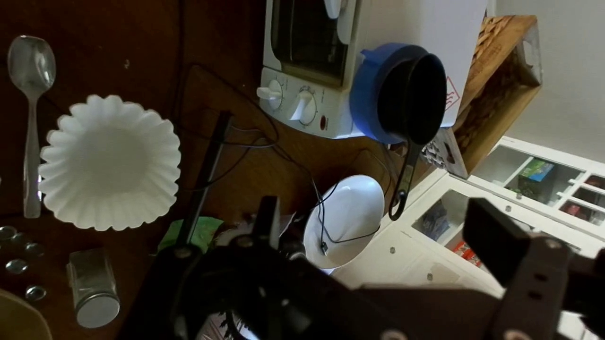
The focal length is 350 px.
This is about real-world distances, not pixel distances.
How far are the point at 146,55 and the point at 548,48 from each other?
194.5 centimetres

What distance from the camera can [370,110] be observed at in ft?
1.162

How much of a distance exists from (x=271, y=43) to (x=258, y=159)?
0.617 feet

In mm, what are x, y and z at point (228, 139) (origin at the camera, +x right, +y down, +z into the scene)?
(-116, -48, 525)

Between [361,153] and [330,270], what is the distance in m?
0.263

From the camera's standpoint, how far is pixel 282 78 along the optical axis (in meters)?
0.452

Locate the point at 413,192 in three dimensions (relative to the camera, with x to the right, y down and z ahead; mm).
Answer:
(708, 138, 2255)

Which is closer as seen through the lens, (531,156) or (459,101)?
(459,101)

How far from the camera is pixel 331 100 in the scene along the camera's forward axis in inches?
14.85

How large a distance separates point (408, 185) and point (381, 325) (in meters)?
0.294

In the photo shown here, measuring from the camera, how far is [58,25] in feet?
1.200

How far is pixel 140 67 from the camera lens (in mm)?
424

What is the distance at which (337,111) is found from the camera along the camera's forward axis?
373mm

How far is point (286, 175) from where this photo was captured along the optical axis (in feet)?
2.030

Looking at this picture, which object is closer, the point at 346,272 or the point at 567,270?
the point at 567,270

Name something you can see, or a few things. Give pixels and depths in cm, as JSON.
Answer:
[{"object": "wooden basket", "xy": [496, 90], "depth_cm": 84.6}, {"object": "pot", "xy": [420, 101], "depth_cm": 39.1}, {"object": "white dish", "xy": [347, 213], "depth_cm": 74.7}]

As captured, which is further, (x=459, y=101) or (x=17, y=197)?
(x=459, y=101)

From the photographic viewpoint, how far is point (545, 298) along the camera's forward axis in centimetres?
8.3
